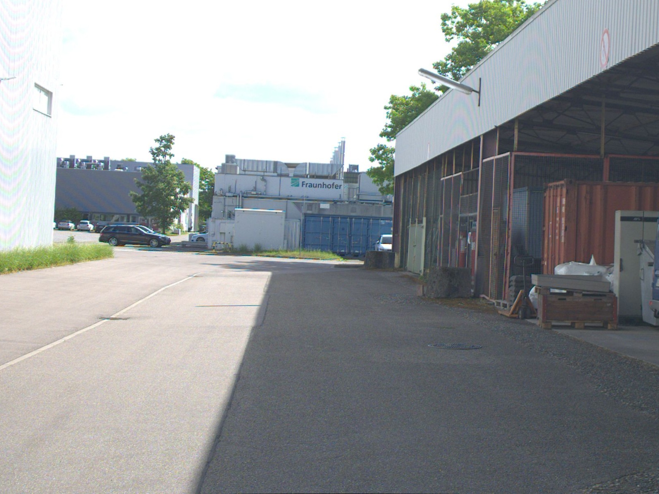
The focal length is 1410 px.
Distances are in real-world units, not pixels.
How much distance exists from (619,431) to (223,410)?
10.7 ft

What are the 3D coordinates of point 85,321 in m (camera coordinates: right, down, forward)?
(-3.94, 1.20, 22.82)

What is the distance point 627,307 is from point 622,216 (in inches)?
176

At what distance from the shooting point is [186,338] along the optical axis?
1948 cm

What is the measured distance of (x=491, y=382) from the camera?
47.7 ft

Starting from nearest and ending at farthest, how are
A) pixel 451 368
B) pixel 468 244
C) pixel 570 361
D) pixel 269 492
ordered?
pixel 269 492 → pixel 451 368 → pixel 570 361 → pixel 468 244

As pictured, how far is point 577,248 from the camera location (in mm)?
26875

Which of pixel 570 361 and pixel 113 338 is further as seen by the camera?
pixel 113 338

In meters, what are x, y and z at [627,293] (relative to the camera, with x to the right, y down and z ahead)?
(4.84, 0.75, 22.94)

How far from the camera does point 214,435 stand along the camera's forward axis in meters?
10.5

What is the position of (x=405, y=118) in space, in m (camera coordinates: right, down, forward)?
(3.61, -6.01, 66.70)

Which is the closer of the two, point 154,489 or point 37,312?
point 154,489

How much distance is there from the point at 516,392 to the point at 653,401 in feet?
4.35

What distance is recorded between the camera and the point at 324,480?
8.74m

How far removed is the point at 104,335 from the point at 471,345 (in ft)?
17.4

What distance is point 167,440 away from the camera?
33.5ft

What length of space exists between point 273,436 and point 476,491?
8.05 feet

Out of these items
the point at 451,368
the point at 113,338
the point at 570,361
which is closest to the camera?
the point at 451,368

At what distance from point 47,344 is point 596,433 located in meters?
9.35

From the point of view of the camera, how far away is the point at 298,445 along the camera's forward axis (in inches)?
399

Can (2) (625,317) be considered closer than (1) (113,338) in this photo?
No

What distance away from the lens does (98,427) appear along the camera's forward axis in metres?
10.9

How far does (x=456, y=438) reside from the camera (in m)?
10.5
